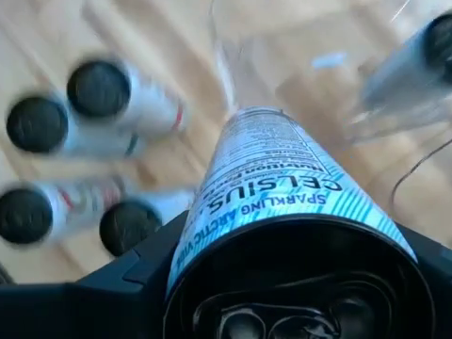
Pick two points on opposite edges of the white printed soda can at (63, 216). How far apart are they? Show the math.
Physical span ≈ 5.3 cm
Endpoints: (61, 180), (65, 238)
Span in pixels = √((65 - 61)² + (238 - 180)²) = 58 px
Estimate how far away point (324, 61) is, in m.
0.370
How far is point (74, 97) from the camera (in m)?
0.239
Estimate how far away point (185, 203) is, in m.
0.311
